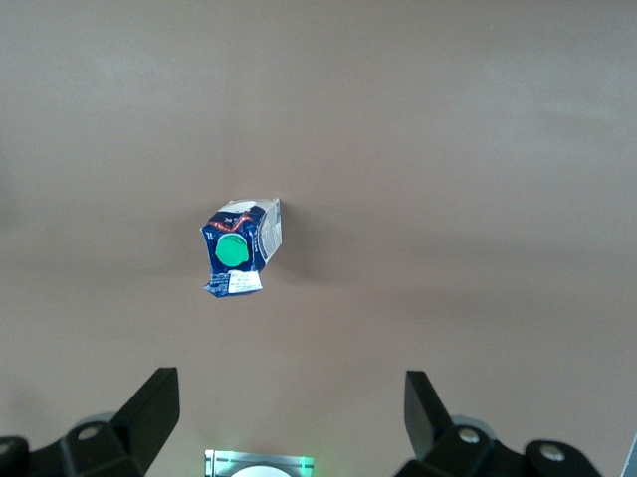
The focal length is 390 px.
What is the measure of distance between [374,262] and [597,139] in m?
0.366

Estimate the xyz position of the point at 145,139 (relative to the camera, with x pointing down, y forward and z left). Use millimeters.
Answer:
(-144, 548, 251)

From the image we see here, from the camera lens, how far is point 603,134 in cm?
54.7

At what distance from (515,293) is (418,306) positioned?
0.505 ft

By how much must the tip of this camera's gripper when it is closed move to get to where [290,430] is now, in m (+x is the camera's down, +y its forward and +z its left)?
(0.275, 0.507, 0.043)

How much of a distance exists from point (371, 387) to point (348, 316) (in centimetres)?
13.7

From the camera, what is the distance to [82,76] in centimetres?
52.7

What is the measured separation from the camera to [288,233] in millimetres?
582

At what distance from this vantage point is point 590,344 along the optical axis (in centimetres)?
63.0

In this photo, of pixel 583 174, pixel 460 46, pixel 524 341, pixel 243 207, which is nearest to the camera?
pixel 243 207

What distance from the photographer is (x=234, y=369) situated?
2.100 ft

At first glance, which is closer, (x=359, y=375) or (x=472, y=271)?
(x=472, y=271)

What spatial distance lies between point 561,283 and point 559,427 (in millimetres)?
273

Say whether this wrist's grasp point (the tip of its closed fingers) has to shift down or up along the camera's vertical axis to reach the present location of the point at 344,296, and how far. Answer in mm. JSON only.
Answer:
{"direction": "down", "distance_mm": 29}

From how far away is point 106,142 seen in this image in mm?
549

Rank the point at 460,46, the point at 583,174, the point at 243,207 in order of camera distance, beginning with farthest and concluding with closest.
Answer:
the point at 583,174, the point at 460,46, the point at 243,207

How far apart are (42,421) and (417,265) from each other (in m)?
0.697

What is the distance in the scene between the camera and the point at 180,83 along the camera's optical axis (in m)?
0.530

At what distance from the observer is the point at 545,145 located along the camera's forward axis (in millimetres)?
550

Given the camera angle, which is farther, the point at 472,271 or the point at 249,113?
the point at 472,271

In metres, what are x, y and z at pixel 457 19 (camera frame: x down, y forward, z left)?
(-0.295, 0.509, -0.182)

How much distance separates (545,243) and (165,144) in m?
0.587

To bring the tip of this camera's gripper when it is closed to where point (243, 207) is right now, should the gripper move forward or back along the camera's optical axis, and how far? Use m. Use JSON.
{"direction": "forward", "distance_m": 0.309}

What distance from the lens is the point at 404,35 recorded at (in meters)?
0.514

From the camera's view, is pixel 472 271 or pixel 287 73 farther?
pixel 472 271

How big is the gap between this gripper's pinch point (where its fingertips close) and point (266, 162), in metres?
0.434

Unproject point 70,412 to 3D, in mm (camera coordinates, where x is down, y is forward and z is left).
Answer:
(301, 662, 435)
